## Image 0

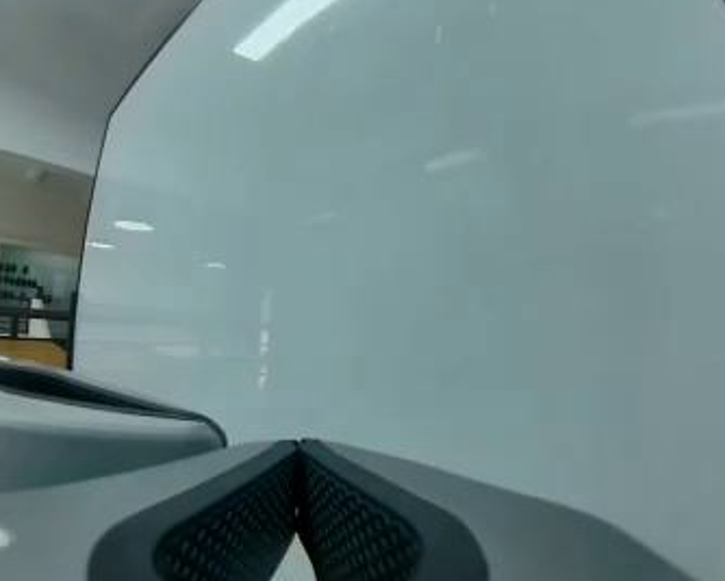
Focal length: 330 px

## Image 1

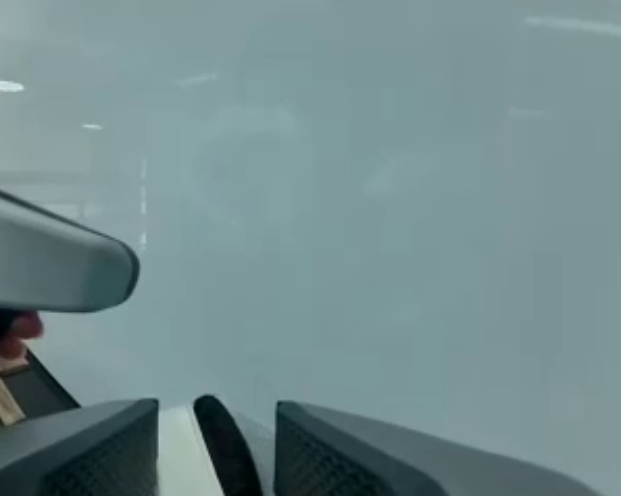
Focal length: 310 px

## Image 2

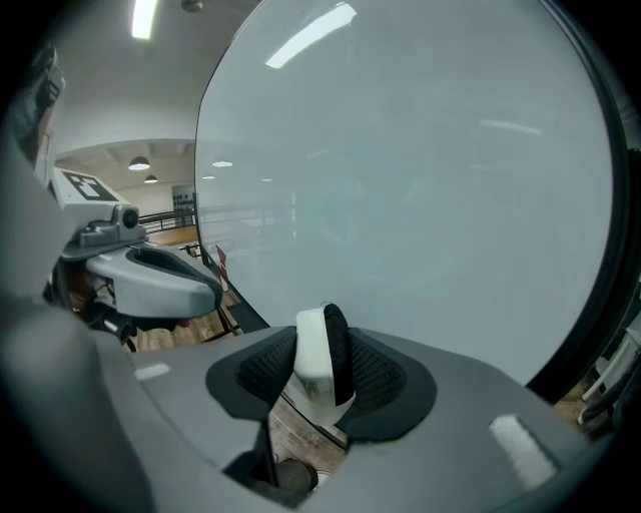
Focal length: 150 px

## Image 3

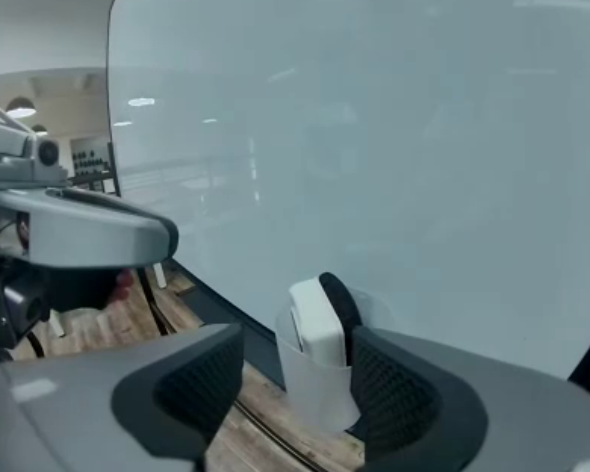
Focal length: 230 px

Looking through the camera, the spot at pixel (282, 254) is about 8.5 inches away.
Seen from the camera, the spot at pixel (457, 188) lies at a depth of 4.1 inches.
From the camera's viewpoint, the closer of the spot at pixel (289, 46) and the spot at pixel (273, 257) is the spot at pixel (289, 46).
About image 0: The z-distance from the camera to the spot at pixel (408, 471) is 3.4 inches.
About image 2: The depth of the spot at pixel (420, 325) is 3.6 inches.
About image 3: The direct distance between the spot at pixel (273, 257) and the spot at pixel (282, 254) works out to 0.6 inches.
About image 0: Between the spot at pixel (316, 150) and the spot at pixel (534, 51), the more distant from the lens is the spot at pixel (316, 150).
